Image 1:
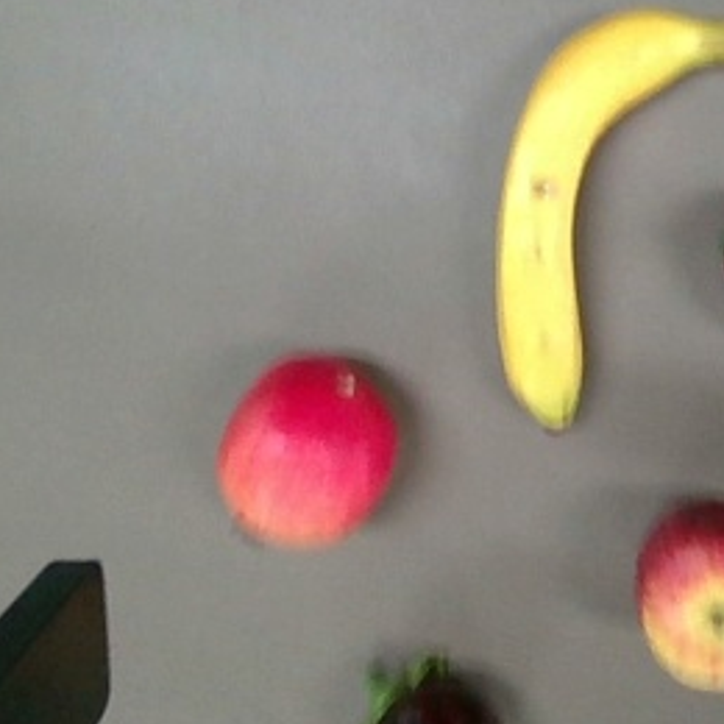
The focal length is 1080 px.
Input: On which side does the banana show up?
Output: right
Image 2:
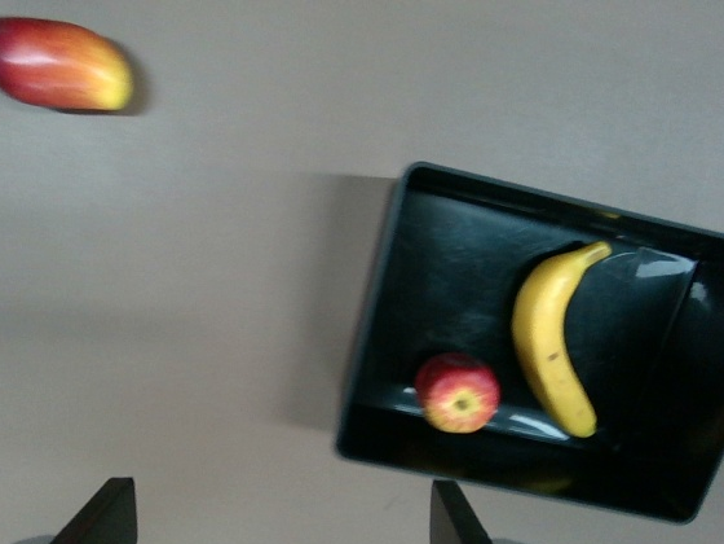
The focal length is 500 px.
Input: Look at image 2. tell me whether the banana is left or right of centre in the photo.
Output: right
